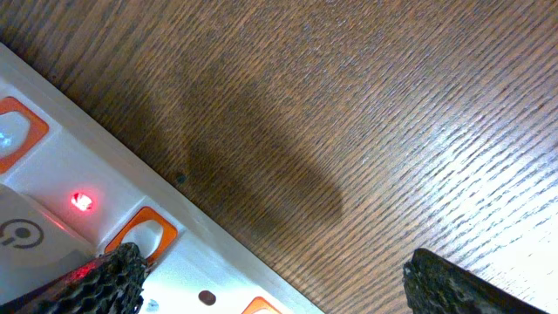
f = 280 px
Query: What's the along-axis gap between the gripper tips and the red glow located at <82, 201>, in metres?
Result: The red glow located at <82, 201> is 0.007 metres ahead.
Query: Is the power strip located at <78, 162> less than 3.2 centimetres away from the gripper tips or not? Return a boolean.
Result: false
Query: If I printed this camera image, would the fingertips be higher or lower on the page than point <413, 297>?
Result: The fingertips are higher in the camera image.
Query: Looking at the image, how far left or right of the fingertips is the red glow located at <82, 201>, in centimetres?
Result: It comes to 6.5 centimetres left.
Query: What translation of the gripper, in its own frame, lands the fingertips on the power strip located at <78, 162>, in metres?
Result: The TCP reaches the power strip located at <78, 162> after a tool-frame translation of 0.066 metres left, 0.030 metres up and 0.012 metres forward.
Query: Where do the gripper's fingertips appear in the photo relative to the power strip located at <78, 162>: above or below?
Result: In the photo, the gripper's fingertips are below the power strip located at <78, 162>.
